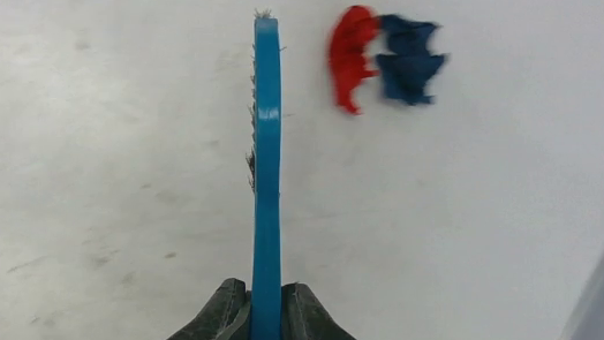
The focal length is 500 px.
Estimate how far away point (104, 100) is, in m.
0.29
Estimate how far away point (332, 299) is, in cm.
34.8
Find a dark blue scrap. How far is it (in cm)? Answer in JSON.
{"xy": [408, 66], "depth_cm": 31.3}
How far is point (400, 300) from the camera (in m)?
0.36
